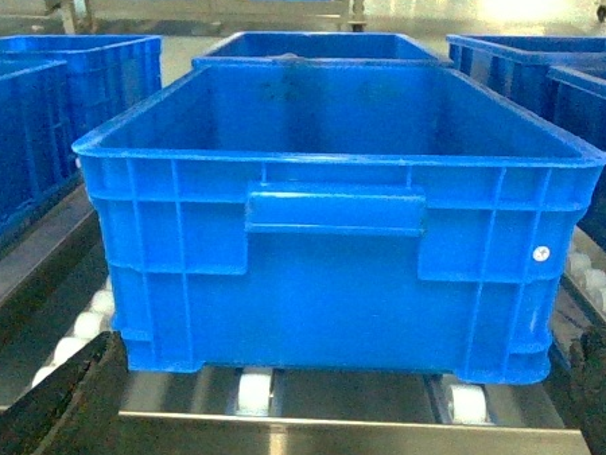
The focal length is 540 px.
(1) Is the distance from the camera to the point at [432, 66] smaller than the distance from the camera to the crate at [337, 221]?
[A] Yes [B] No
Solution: B
